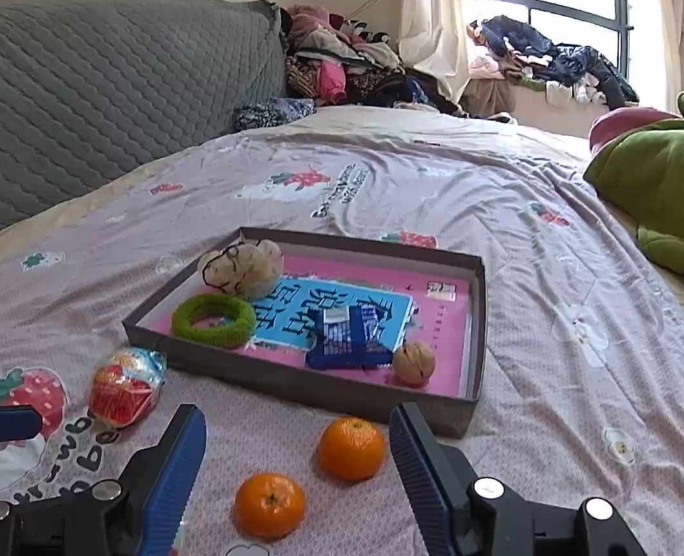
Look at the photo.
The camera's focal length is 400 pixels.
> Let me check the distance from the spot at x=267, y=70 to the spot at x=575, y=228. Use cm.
around 152.2 centimetres
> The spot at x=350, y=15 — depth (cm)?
around 234.5 centimetres
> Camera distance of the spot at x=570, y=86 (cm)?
around 225.1 centimetres
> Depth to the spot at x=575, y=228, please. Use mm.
around 563 millimetres
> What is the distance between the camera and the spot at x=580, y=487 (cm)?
around 20.3 centimetres
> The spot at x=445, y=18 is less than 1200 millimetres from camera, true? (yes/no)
no
